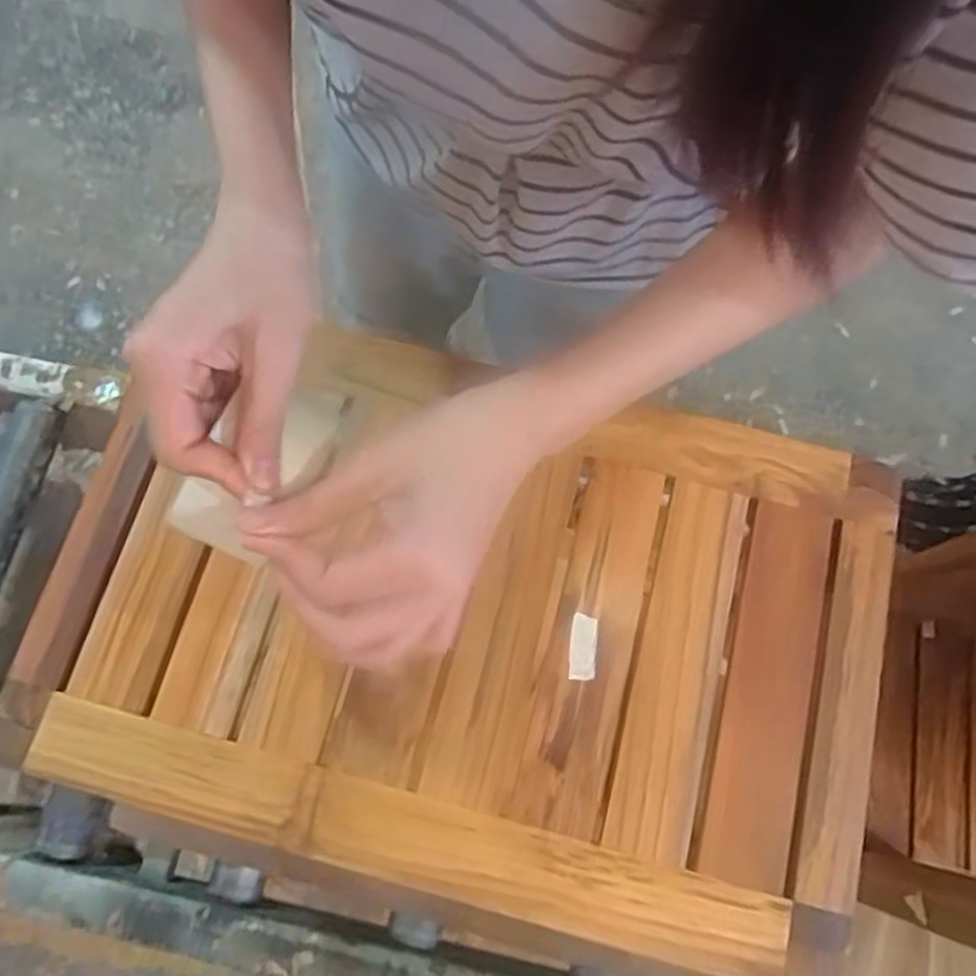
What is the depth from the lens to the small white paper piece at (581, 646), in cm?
45.2
